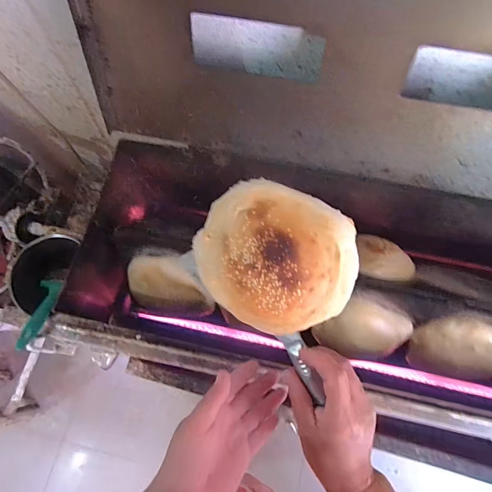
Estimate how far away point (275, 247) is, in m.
0.29
